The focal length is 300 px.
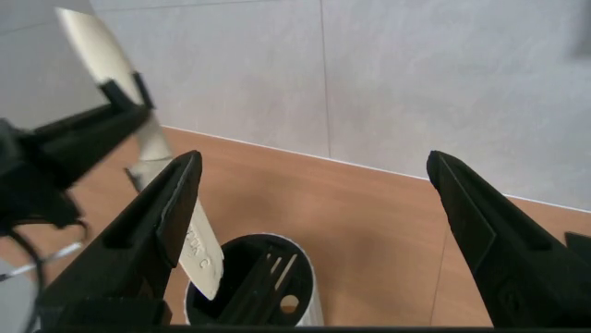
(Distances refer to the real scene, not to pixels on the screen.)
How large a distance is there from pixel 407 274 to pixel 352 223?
0.508ft

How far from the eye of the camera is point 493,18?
48.6 centimetres

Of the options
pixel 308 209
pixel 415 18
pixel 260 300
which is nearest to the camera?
pixel 260 300

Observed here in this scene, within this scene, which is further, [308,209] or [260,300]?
[308,209]

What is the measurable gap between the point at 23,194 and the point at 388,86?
0.609 meters

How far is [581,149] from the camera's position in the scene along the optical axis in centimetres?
53.4

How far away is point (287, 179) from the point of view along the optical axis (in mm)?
812

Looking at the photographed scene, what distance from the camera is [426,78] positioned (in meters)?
0.590

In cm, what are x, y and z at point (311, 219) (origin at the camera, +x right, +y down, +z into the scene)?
(4.1, 11.8, 67.6)

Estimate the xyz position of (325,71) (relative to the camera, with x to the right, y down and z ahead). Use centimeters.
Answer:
(7.3, -21.8, 68.5)

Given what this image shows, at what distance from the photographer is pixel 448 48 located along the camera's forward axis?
54.2 cm

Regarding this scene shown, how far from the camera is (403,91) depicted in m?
0.627

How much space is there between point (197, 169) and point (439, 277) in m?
0.526

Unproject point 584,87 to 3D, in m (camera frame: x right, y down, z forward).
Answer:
(0.473, -0.130, 0.483)

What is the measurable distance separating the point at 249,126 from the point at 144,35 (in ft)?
1.375

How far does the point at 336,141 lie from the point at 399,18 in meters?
0.326

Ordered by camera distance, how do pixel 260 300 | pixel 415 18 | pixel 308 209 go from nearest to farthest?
pixel 260 300
pixel 415 18
pixel 308 209

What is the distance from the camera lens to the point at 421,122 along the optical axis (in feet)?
2.118

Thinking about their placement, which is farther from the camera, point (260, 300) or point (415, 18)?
point (415, 18)

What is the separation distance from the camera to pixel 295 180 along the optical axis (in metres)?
0.806

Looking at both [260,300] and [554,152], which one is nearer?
[260,300]

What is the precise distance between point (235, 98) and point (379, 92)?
1.375ft

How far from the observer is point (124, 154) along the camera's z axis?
1082 mm
